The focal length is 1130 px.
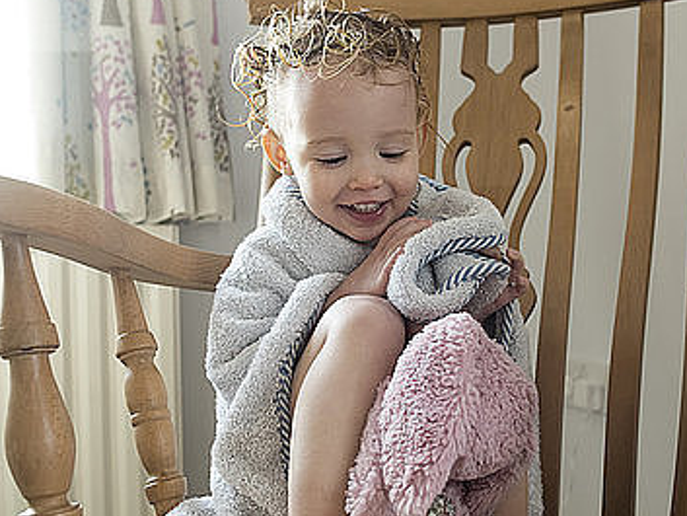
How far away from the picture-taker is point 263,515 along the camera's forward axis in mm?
903

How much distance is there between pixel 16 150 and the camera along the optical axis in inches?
69.6

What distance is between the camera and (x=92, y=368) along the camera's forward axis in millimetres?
1678

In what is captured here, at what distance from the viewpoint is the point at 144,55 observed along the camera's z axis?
1.68m

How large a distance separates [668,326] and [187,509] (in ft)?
2.28

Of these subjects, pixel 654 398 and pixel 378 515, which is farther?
pixel 654 398

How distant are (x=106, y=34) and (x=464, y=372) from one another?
1047mm

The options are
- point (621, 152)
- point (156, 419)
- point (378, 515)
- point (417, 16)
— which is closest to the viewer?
point (378, 515)

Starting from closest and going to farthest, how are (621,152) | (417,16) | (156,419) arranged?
1. (156,419)
2. (417,16)
3. (621,152)

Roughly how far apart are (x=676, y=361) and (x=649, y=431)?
101 mm

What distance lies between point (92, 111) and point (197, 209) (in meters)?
0.21

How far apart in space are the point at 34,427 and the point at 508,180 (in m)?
0.59

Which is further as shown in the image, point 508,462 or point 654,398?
point 654,398

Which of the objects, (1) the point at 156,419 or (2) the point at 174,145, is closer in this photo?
(1) the point at 156,419

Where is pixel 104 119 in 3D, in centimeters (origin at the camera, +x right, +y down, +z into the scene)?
(-34, -20, 166)

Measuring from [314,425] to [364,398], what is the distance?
4cm

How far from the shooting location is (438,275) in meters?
0.91

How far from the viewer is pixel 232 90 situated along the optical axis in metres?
1.81

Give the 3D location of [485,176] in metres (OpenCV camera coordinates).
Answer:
(0.15, -0.09, 1.20)

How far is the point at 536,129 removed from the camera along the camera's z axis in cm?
121

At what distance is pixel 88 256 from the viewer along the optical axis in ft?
2.96

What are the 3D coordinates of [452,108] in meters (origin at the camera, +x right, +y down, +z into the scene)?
(0.16, -0.22, 1.70)

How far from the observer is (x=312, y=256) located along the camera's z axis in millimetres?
989
